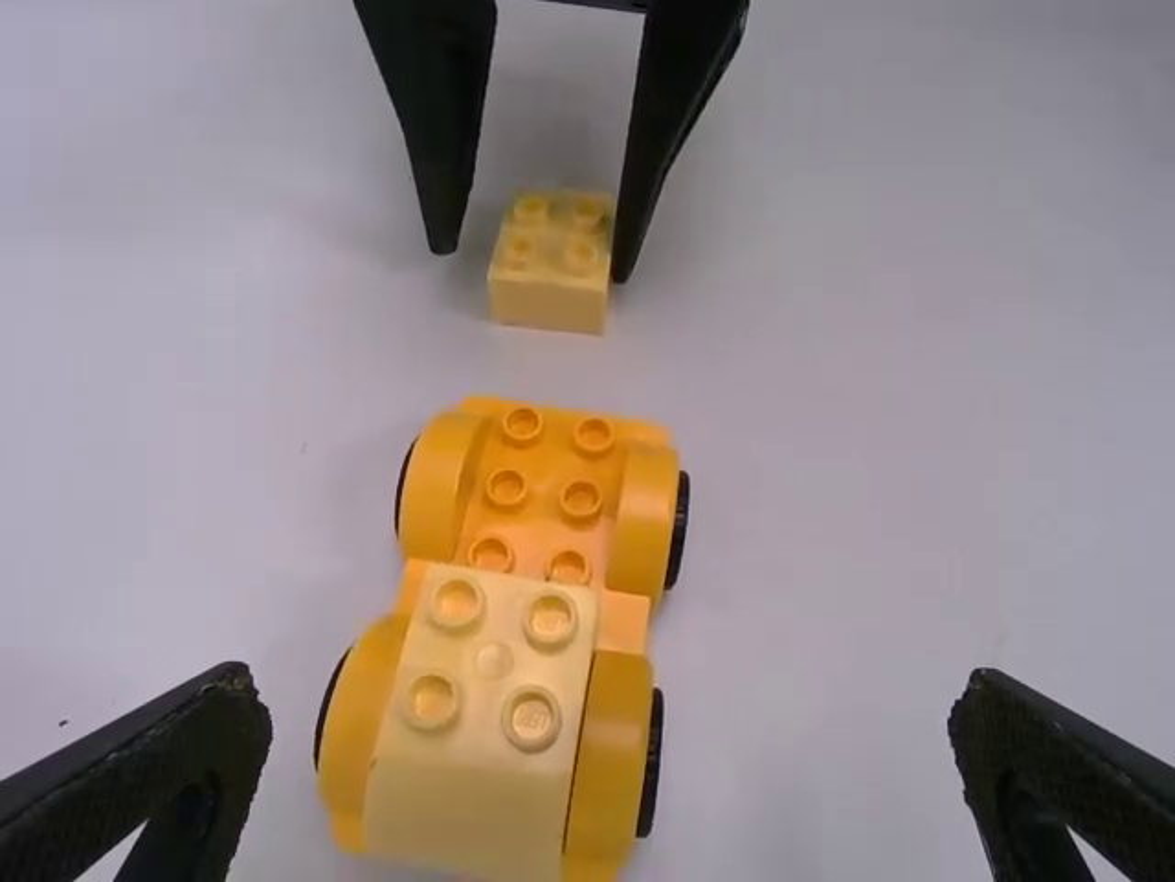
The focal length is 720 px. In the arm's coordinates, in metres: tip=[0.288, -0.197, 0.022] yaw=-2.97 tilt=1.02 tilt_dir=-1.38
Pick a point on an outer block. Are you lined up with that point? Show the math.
Outer block: at (480, 734)
Going straight down, the gripper lands at: (611, 746)
Gap right in the picture ≈ -0.021 m
Gap up in the picture ≈ 0.001 m
Picture right, in the arm's axes = (cos(yaw), sin(yaw)) = (cos(-2.97), sin(-2.97)) = (-0.985, -0.171)
Picture up, in the arm's axes = (-sin(yaw), cos(yaw)) = (0.171, -0.985)
Move = gap right × picture right + gap up × picture up = -0.021 × (-0.985, -0.171) + 0.001 × (0.171, -0.985) = (0.021, 0.003) m
Target = tip + move = (0.288, -0.197) + (0.021, 0.003) = (0.309, -0.194) m
Length of the move = √(0.021² + 0.003²) = 0.021 m
Lined up (within 0.02 m)? 0.021 ≥ 0.02, so no
